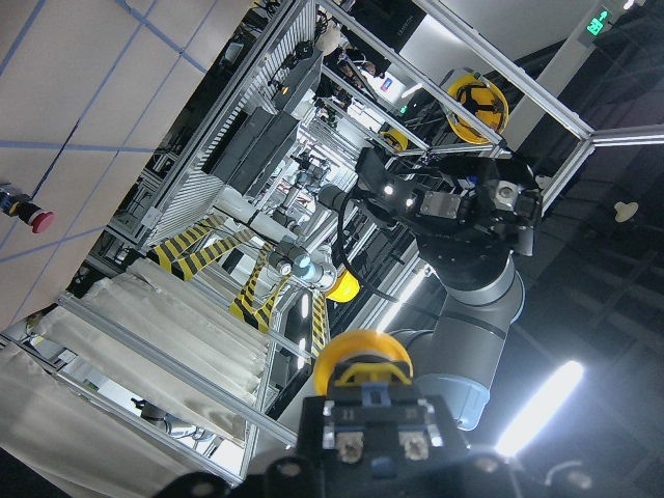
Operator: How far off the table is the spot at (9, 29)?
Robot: 0.0 centimetres.
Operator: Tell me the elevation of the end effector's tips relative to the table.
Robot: 39.8 centimetres.
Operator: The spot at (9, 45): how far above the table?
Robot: 0.0 centimetres.
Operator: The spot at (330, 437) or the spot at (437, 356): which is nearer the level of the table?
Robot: The spot at (330, 437).
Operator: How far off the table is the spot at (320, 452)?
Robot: 37.4 centimetres.
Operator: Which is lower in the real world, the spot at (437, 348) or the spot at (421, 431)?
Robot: The spot at (421, 431).
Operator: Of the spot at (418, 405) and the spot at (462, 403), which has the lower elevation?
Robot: The spot at (418, 405).
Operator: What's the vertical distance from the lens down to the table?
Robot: 33.0 centimetres.
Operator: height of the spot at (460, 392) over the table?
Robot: 59.0 centimetres.
